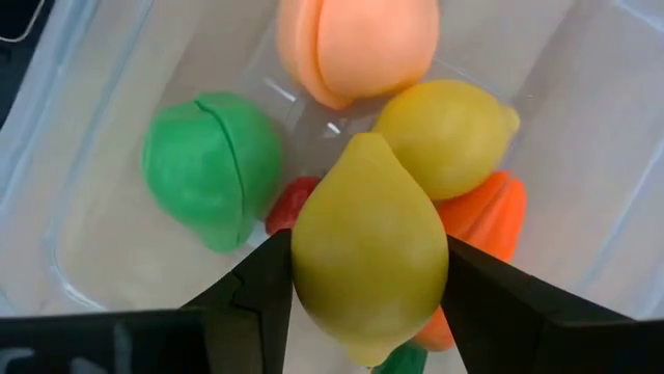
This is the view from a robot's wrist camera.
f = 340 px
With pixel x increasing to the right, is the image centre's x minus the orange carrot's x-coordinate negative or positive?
negative
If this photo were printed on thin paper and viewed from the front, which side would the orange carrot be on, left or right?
right
